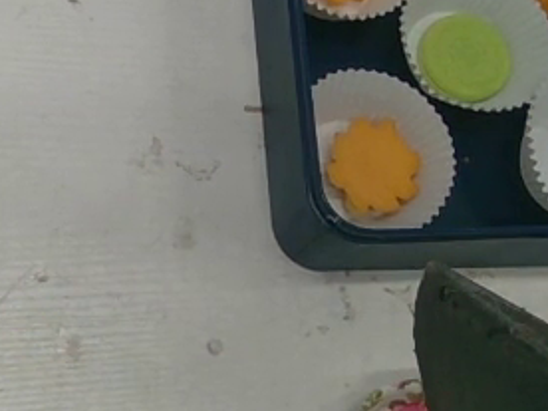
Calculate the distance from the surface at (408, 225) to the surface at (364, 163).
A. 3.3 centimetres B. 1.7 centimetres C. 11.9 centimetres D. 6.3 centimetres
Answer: A
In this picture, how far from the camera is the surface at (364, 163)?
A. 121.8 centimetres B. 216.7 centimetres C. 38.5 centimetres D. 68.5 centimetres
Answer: C
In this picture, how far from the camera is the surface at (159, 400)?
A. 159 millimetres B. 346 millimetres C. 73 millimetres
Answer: B
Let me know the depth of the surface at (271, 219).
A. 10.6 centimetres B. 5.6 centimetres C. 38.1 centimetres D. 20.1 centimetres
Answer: C
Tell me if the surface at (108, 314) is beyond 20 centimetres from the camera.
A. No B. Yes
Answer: B
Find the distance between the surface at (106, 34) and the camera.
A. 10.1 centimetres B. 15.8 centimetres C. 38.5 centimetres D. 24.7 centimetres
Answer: C
